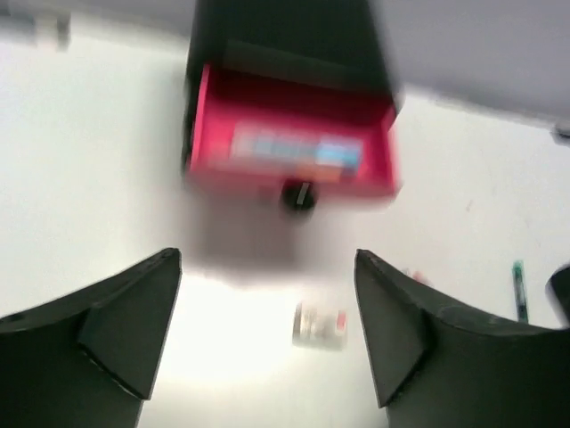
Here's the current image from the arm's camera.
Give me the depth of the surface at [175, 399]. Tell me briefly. Looking through the camera, the surface at [175, 399] is about 31.5 cm away.
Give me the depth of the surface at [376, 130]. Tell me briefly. Looking through the camera, the surface at [376, 130] is about 32.7 cm away.
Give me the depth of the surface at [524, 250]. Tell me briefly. Looking through the camera, the surface at [524, 250] is about 52.0 cm away.
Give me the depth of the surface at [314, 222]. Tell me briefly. Looking through the camera, the surface at [314, 222] is about 43.9 cm away.
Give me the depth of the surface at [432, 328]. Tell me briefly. Looking through the camera, the surface at [432, 328] is about 7.3 cm away.
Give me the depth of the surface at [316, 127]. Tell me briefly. Looking through the camera, the surface at [316, 127] is about 32.6 cm away.
